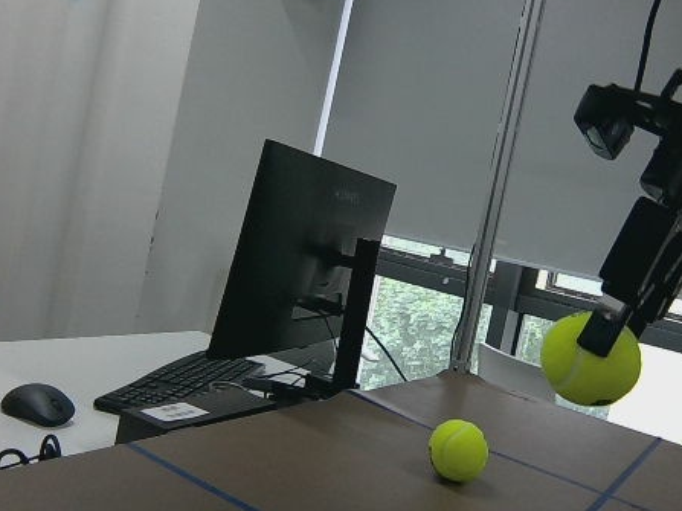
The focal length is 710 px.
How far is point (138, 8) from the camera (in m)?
2.19
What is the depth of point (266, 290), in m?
1.03
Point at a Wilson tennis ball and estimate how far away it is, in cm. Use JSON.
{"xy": [591, 380], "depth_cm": 47.7}
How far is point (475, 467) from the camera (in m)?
0.79
